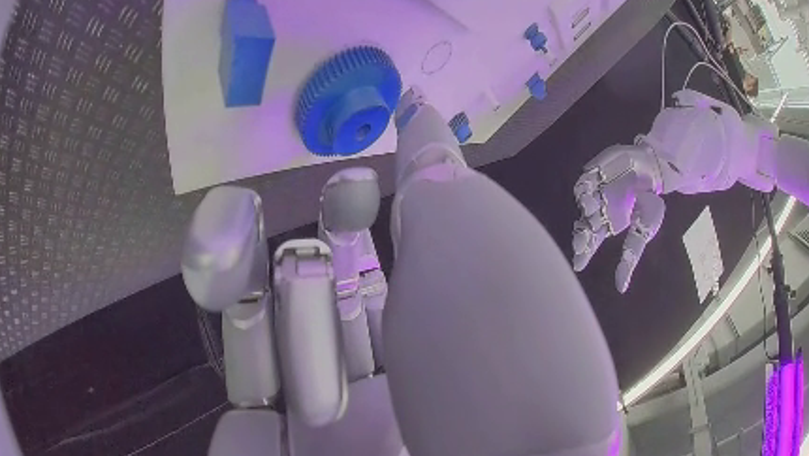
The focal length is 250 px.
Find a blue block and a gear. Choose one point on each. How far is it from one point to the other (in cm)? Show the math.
Blue block: pixel (245, 46), depth ~ 5.2 cm
Gear: pixel (347, 102), depth ~ 11.3 cm
Gap across the image ~ 1.4 cm
Depth gap = 11.3 - 5.2 = 6.1 cm
Distance = sqrt(gap across the image**2 + depth gap**2) = sqrt(1.4**2 + 6.1**2) = 6.3 cm
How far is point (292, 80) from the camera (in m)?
0.101
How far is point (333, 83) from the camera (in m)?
0.105
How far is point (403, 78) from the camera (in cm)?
15.2
